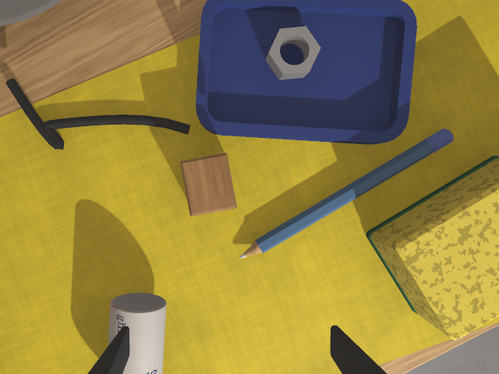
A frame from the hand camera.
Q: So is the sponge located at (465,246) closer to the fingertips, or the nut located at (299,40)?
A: The sponge.
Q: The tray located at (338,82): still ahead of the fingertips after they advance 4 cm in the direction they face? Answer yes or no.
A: Yes.
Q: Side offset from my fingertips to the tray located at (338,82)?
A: 7.0 cm to the right.
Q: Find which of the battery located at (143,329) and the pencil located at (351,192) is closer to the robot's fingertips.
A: The battery.
